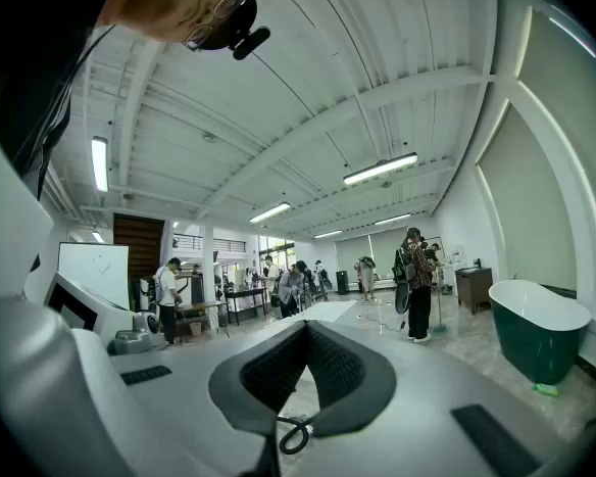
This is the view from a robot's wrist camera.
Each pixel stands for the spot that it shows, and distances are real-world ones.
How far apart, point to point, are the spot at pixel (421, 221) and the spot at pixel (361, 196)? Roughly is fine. 9 ft
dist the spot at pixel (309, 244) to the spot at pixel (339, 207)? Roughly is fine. 6 ft
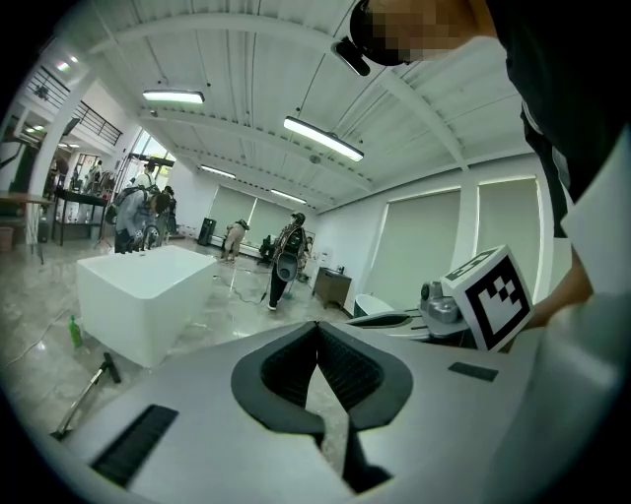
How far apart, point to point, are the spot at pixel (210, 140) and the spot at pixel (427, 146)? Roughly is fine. 14 ft
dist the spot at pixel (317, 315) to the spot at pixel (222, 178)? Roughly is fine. 17 ft
